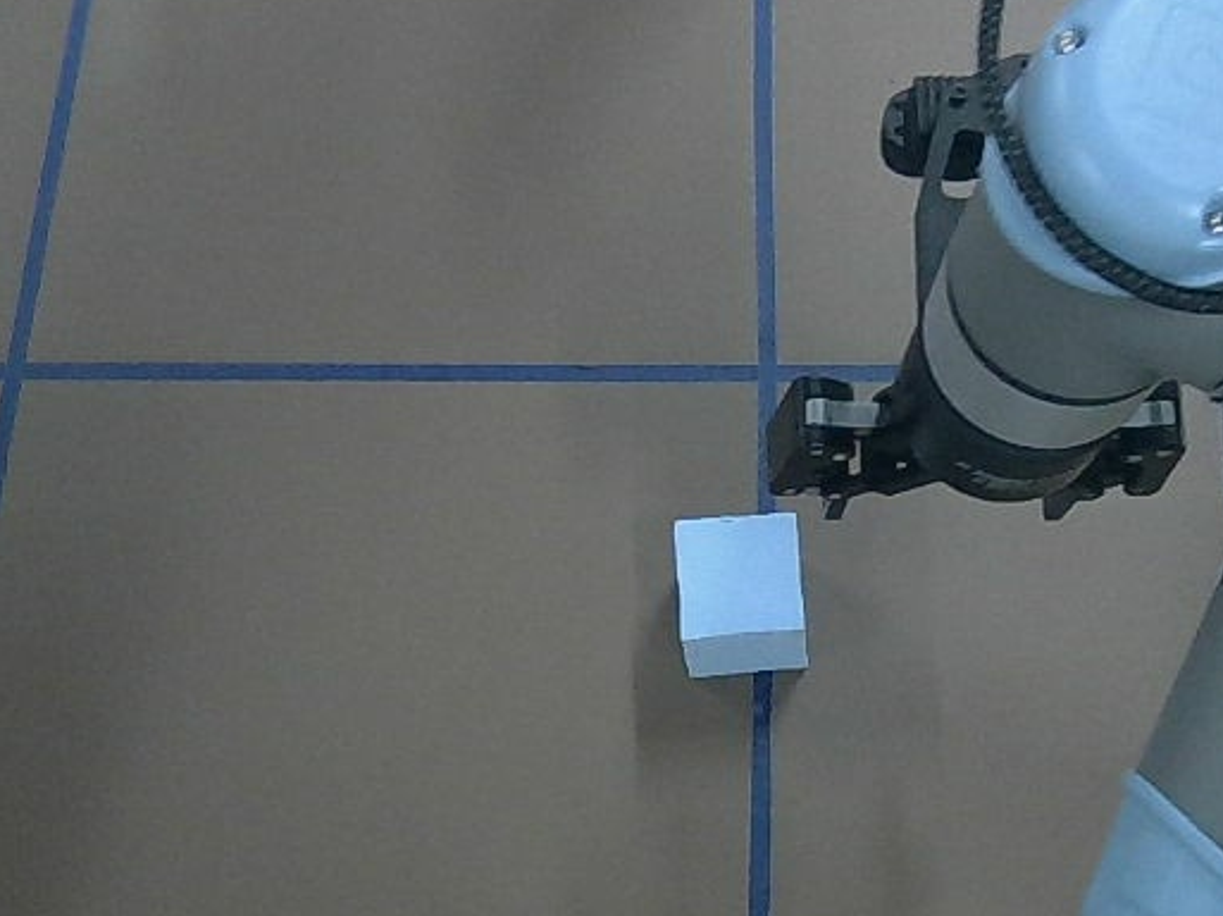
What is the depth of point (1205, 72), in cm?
37.7
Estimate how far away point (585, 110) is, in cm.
96.0
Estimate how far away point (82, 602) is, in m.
0.852
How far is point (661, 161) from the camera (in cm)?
94.4
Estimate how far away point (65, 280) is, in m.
0.912
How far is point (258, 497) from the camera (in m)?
0.871
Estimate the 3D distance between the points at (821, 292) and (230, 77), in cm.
36.9
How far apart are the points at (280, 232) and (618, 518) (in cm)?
26.3
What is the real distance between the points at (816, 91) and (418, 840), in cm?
48.0
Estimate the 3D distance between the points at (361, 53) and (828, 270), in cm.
30.7
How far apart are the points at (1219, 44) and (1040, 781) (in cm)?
49.1
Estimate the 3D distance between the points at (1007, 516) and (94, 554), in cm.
47.0
